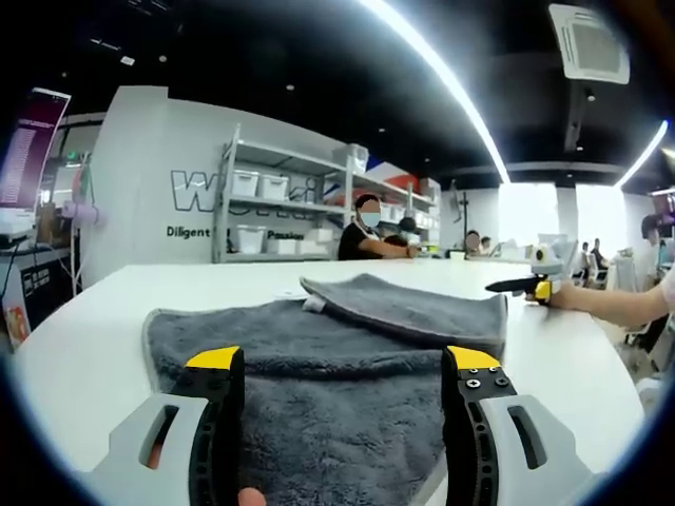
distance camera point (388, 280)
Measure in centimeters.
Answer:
Around 71.5 cm.
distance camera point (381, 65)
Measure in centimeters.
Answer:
Around 175.8 cm.
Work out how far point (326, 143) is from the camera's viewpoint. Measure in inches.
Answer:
Around 131.8 in.
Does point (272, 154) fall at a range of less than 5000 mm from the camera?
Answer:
Yes.
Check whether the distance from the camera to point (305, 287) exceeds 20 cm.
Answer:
Yes.
